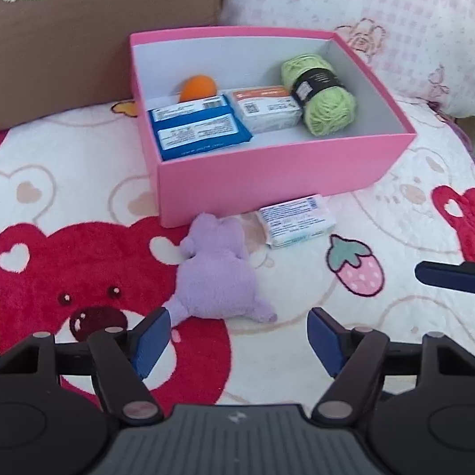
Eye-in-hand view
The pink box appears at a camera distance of thirty-two centimetres.
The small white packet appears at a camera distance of thirty-four centimetres.
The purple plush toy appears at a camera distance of twenty-nine centimetres.
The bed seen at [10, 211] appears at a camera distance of thirty-one centimetres.
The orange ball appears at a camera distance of thirty-nine centimetres.
